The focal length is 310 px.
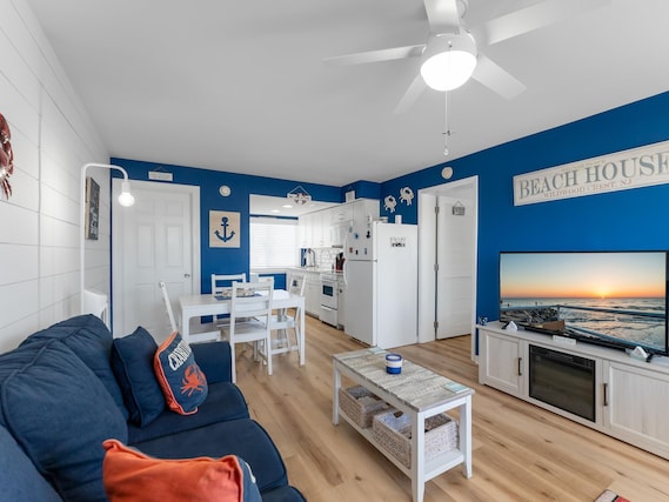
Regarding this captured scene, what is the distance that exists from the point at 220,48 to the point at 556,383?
11.0ft

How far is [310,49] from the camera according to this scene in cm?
185

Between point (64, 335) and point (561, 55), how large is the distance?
2.99 m

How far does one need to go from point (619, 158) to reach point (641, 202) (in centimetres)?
40

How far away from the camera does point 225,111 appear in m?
2.67

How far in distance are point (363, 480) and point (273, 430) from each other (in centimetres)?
78

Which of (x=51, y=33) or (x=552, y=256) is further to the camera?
(x=552, y=256)

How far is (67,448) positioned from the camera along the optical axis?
907 mm

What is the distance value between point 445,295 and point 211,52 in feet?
12.8

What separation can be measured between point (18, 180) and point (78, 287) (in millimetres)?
1384

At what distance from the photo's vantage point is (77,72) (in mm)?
2139

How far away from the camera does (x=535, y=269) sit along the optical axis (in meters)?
2.69

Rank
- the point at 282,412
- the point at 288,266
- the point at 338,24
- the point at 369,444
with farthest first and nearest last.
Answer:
the point at 288,266 → the point at 282,412 → the point at 369,444 → the point at 338,24

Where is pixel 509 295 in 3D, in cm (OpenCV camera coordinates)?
(163, 41, 283)

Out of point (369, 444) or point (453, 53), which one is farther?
point (369, 444)

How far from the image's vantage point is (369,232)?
412 centimetres

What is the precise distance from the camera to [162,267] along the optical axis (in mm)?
4305

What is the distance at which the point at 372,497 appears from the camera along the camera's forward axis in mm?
1631

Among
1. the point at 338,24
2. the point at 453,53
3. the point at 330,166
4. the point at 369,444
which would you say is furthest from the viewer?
the point at 330,166

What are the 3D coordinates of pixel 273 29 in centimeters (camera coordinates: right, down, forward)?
(-32, -119, 170)

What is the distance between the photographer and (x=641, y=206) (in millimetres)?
2297

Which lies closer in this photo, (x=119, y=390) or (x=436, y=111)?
(x=119, y=390)

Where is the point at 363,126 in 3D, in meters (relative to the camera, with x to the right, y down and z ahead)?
(0.28, -1.18, 2.94)
